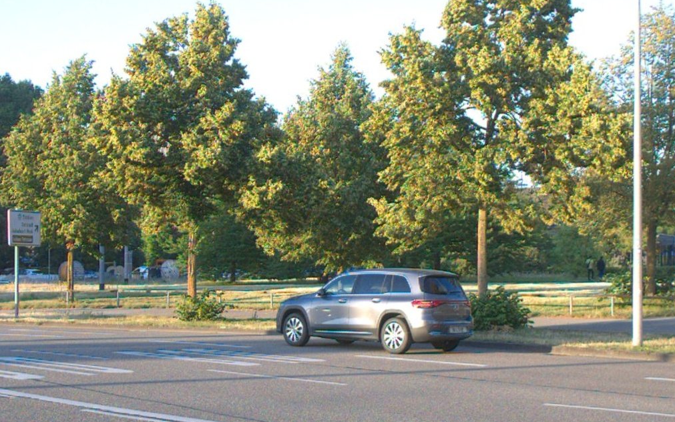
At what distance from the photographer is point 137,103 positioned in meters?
31.2

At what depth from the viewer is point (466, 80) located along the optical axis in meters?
26.2

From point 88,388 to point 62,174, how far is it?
31001 millimetres

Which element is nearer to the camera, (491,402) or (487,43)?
(491,402)

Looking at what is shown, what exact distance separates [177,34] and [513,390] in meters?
22.2

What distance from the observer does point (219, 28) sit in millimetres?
33361

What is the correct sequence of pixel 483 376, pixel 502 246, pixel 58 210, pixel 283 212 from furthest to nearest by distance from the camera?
pixel 502 246 > pixel 58 210 > pixel 283 212 > pixel 483 376

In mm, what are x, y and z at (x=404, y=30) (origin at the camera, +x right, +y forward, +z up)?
(1566, 25553, 4025)

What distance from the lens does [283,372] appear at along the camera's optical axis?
1696cm

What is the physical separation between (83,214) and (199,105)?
13.1 m

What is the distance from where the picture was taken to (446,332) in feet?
68.9

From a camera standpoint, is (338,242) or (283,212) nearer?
(283,212)

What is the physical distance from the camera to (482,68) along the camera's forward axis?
25.0 metres

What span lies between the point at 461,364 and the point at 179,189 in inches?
644

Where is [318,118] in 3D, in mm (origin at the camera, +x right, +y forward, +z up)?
(-701, 39255, 3179)

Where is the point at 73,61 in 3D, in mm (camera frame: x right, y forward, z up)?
(-11248, 45728, 6082)

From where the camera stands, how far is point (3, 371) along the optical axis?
53.6 feet

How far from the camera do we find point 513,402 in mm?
13092

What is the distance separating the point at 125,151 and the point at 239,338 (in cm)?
796

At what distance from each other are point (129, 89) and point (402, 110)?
928 cm

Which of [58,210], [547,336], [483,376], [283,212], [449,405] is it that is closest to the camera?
[449,405]

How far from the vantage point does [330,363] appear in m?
18.8

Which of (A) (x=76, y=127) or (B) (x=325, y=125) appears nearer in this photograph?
(B) (x=325, y=125)
